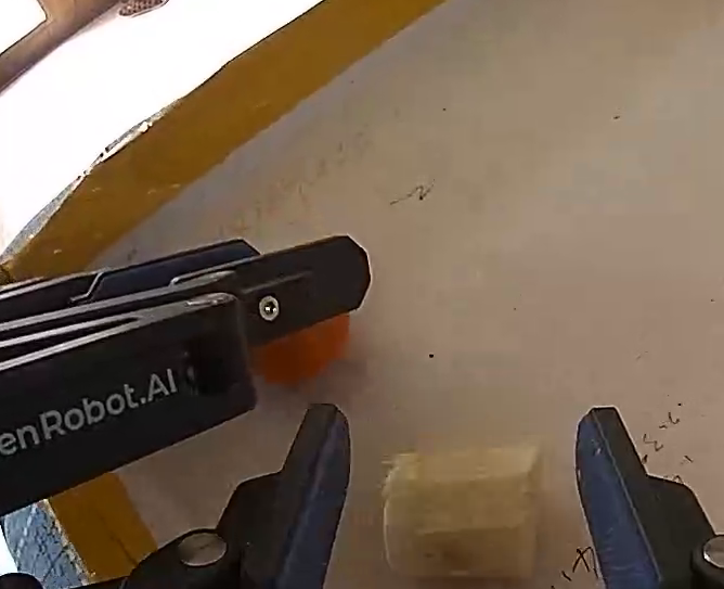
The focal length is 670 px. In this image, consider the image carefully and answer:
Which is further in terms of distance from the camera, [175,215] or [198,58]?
[198,58]

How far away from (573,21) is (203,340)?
228 millimetres

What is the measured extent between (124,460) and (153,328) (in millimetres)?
19

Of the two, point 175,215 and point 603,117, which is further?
point 175,215

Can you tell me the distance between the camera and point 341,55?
0.260 meters

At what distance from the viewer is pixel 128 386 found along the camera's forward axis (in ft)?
0.289

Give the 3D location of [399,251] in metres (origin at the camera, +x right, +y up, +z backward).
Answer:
(0.012, 0.014, -0.213)

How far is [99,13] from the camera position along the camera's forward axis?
8.905 ft

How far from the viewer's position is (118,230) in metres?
0.237

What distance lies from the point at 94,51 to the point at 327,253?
2.675 metres

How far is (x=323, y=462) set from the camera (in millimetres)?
103

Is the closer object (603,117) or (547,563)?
(547,563)

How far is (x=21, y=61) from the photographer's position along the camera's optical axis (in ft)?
8.588

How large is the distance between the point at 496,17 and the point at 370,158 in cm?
9.2

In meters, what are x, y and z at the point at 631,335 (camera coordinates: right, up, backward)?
(0.073, -0.012, -0.170)

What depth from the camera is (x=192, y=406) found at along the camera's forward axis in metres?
0.095

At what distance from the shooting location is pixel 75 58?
2453 mm
